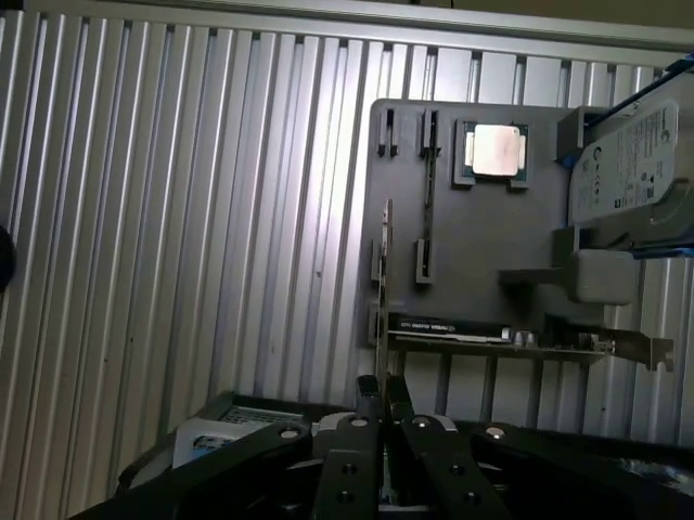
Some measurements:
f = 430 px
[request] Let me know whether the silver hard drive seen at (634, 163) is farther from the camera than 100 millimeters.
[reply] yes
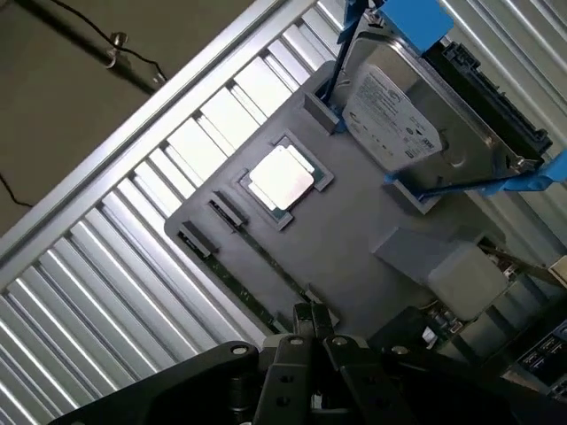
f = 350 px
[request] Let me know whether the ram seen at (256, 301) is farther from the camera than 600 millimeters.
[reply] no
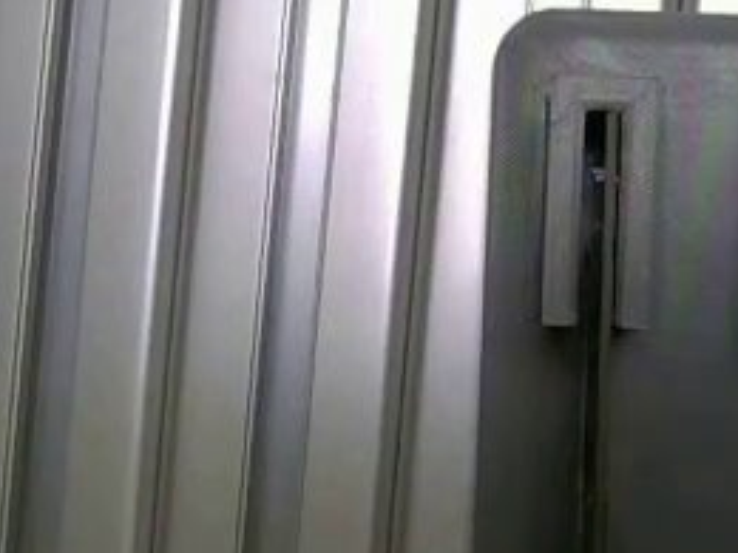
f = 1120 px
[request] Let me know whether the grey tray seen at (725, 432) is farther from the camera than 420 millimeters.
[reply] no
